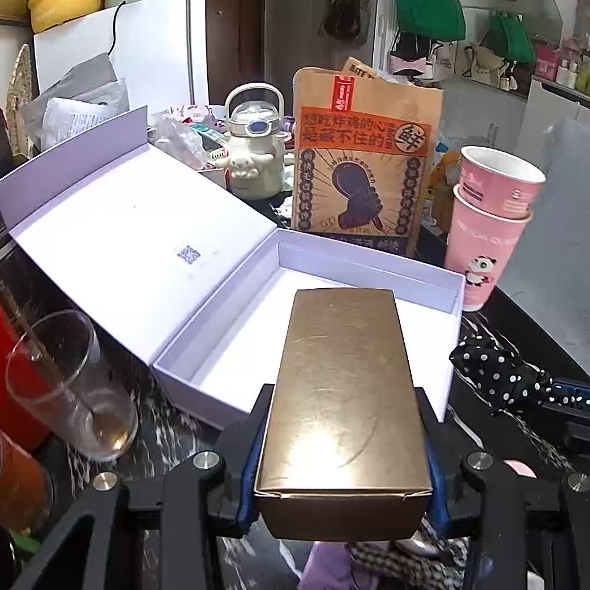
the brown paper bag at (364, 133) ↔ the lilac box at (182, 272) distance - 227 mm.
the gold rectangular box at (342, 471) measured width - 43 mm.
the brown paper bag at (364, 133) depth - 327 mm.
